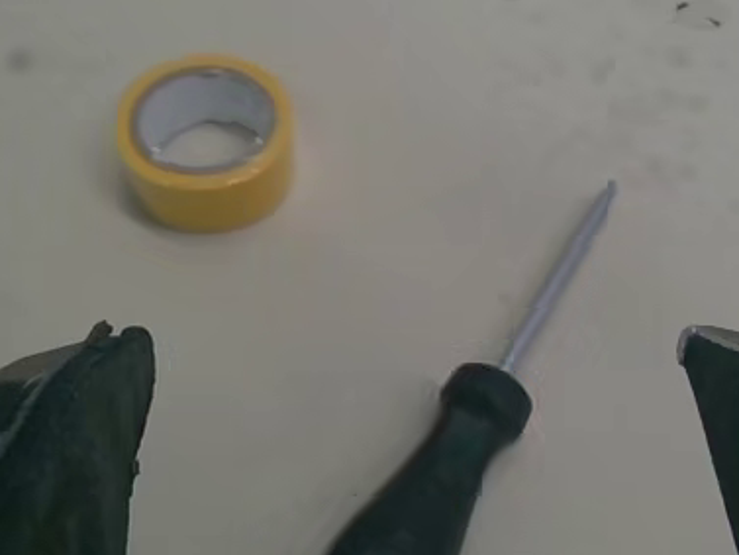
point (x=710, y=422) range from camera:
9.2 centimeters
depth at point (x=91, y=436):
7.5 centimeters
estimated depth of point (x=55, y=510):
6.6 centimeters
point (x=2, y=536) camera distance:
5.8 centimeters
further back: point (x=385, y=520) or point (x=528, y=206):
point (x=528, y=206)
